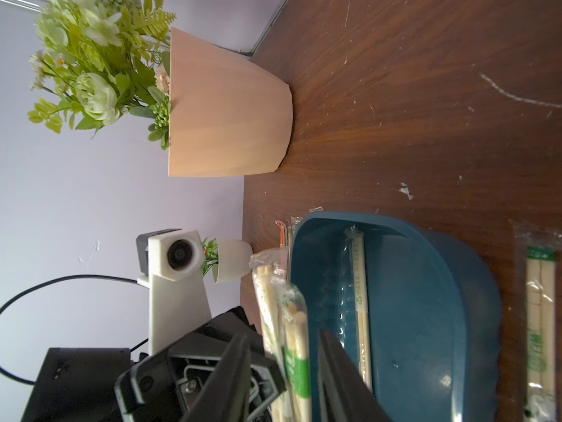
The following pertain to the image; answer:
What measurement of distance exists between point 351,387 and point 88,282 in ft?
2.25

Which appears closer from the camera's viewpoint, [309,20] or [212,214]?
[309,20]

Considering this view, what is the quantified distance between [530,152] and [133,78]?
40.2 cm

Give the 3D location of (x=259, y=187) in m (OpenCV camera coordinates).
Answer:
(-0.049, -0.049, 0.541)

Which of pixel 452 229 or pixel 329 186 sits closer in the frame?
pixel 452 229

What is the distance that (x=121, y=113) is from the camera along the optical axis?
1.014ft

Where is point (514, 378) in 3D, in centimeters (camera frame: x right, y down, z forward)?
(13.3, 8.9, 13.9)

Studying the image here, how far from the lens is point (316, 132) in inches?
13.57

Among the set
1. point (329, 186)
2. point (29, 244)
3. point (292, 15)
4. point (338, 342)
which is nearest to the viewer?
point (338, 342)

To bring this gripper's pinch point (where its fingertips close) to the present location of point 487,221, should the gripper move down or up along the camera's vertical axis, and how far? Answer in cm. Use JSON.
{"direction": "up", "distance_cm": 4.6}

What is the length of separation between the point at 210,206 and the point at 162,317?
0.52m

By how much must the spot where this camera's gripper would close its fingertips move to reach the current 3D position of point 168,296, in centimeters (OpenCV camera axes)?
(-8.1, 0.5, 7.0)

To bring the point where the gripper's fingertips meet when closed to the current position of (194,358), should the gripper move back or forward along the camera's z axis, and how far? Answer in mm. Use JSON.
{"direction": "forward", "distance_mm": 45}

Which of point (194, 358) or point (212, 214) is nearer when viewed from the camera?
point (194, 358)

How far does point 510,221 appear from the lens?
0.15m

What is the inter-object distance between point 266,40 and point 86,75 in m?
0.41

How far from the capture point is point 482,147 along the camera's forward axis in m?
0.16

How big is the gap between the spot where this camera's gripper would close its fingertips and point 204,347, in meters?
0.07

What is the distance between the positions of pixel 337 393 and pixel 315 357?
194 mm

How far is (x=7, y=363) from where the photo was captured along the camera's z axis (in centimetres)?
48.6

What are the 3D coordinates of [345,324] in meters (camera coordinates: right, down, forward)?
(0.069, 0.115, 0.260)

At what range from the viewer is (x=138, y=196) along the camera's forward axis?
1.909 feet

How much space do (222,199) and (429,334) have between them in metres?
0.57

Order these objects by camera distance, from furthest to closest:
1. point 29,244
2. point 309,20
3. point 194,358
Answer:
point 29,244 → point 309,20 → point 194,358

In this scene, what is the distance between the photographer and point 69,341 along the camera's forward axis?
0.53 meters

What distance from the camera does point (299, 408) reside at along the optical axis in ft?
0.38

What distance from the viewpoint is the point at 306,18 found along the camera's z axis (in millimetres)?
387
